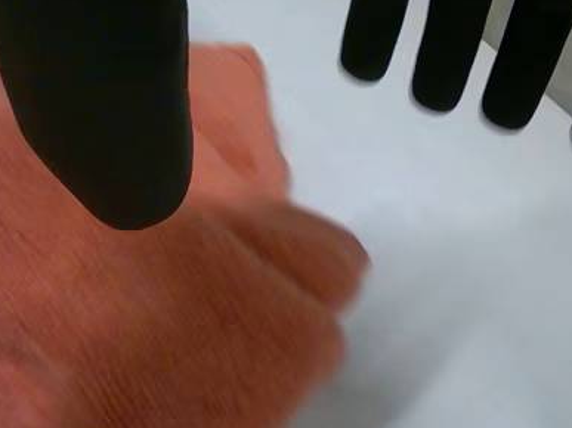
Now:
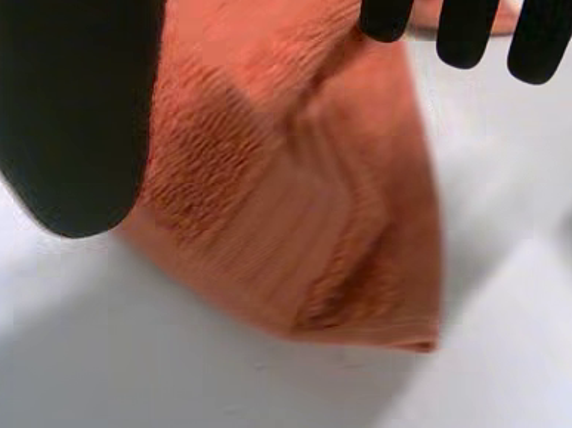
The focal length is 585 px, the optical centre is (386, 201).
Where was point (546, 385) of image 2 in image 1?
out of view
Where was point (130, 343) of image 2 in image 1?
out of view
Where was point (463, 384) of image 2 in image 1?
out of view
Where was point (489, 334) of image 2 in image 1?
out of view
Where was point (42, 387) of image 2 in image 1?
out of view
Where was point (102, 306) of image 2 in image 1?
out of view
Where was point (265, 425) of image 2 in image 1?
out of view
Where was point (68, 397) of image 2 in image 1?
out of view
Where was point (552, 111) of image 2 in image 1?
out of view
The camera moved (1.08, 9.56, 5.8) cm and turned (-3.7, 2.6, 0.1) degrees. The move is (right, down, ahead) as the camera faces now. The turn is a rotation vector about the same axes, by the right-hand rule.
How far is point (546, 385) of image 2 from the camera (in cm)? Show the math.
Match in image 1: out of view, so can't triangulate
Depth ≈ 19.3 cm
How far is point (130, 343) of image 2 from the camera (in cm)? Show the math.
Match in image 1: out of view, so can't triangulate
Depth ≈ 13.2 cm
